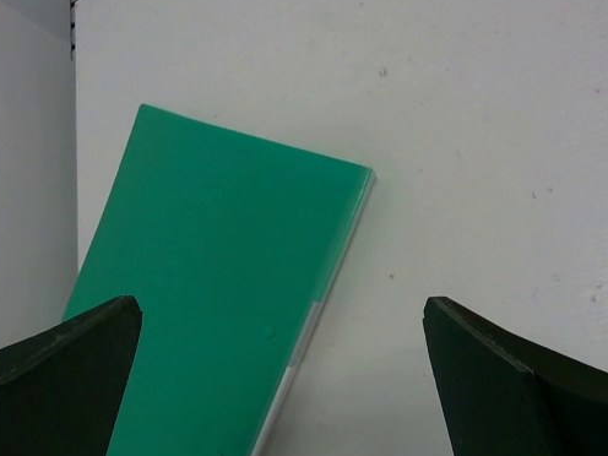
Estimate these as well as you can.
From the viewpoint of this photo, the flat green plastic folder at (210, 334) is 12.3 inches away.
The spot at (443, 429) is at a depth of 9.5 inches.
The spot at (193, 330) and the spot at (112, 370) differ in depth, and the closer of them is the spot at (112, 370).
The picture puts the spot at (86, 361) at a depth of 4.4 inches.
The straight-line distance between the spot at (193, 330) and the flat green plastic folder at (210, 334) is 0.6 inches.
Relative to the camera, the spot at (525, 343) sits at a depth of 3.9 inches.
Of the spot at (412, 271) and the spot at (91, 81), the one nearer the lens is the spot at (412, 271).
